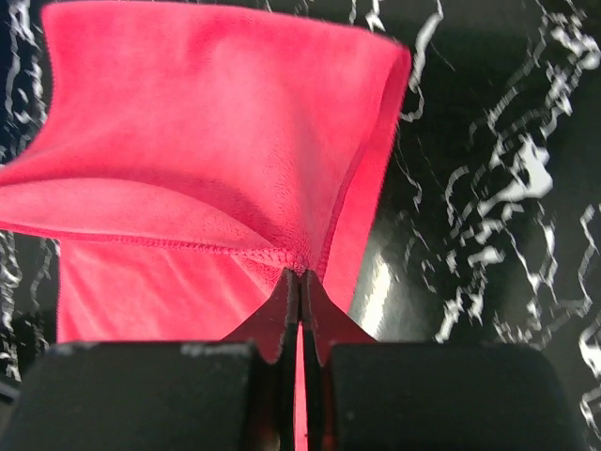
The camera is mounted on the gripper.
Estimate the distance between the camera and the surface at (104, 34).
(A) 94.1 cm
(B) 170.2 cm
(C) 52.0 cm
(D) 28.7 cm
(D)
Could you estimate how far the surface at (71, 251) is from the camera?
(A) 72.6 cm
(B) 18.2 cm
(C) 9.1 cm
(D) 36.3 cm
(D)
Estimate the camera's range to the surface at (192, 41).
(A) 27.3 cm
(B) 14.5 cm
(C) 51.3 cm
(A)
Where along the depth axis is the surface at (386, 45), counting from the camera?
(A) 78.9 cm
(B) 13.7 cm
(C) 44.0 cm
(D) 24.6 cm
(D)
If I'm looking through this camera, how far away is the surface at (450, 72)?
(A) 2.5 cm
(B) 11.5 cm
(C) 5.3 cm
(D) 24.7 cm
(D)
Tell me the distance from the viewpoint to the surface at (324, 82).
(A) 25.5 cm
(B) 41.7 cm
(A)
